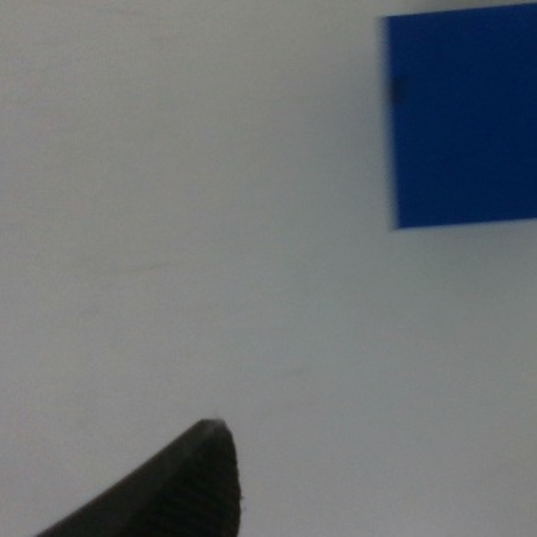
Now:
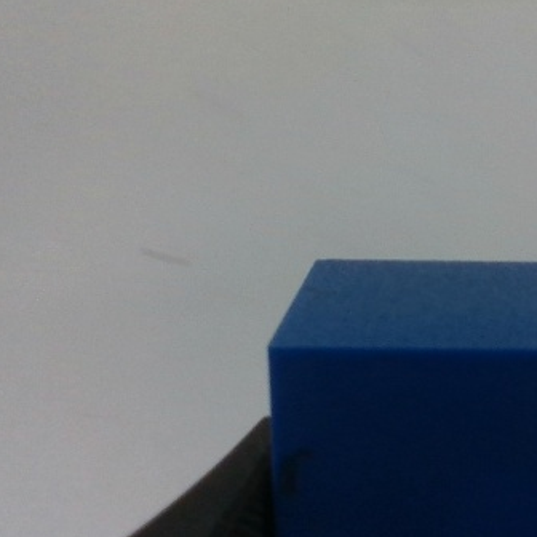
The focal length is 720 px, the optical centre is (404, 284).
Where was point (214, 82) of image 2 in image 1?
out of view
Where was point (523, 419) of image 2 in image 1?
moved
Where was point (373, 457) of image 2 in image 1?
moved
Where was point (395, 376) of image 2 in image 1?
moved
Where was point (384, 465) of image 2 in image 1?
moved
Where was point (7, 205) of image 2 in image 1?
out of view
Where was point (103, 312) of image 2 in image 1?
out of view
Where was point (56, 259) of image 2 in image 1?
out of view
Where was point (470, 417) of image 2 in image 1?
moved
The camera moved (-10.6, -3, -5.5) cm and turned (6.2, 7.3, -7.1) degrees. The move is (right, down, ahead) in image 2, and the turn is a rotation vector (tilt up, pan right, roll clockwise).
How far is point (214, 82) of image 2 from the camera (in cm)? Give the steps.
In image 1: out of view, so can't triangulate
Depth by eye ≈ 26.3 cm
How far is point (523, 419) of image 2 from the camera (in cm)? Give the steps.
In image 1: it moved, so can't triangulate
Depth by eye ≈ 9.1 cm
